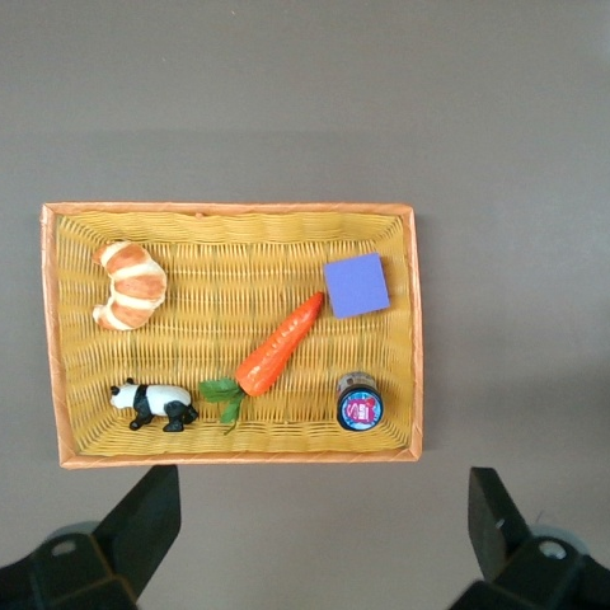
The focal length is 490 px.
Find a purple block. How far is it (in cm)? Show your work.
Position in the image: (357, 291)
Edge pixels: (328, 292), (383, 279)
Apparent span = √((383 − 328)² + (292 − 279)²) = 57 px
Physical span ≈ 6.1 cm
Depth = focal length × physical span / apparent span = 490 × 6.1 / 57 = 52.4 cm
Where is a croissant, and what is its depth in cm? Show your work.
Position in the image: (137, 276)
Edge pixels: (128, 241), (130, 329)
Apparent span = √((130 − 128)² + (329 − 241)²) = 88 px
Physical span ≈ 9.6 cm
Depth = focal length × physical span / apparent span = 490 × 9.6 / 88 = 53.5 cm
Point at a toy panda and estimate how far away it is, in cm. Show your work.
Position in the image: (170, 400)
Edge pixels: (111, 402), (193, 408)
Apparent span = √((193 − 111)² + (408 − 402)²) = 82 px
Physical span ≈ 9.1 cm
Depth = focal length × physical span / apparent span = 490 × 9.1 / 82 = 54.4 cm
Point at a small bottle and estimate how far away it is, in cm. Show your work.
Position in the image: (360, 407)
Edge pixels: (337, 400), (381, 400)
Apparent span = 381 − 337 = 44 px
Physical span ≈ 4.6 cm
Depth = focal length × physical span / apparent span = 490 × 4.6 / 44 = 51.2 cm
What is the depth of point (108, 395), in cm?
57.6
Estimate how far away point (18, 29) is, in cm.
55.8
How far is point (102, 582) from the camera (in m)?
0.09
